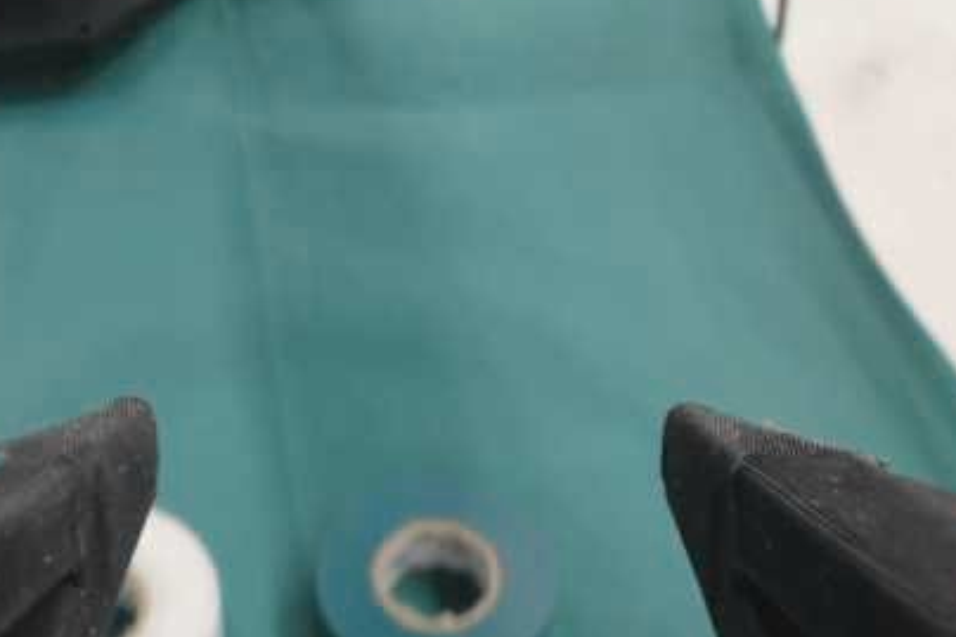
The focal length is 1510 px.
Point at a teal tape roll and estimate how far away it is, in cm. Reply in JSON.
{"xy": [434, 590], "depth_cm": 45.9}
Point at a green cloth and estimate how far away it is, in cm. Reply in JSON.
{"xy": [455, 223], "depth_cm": 57.9}
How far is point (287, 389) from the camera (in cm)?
51.9
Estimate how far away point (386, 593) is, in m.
0.448
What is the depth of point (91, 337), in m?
0.533
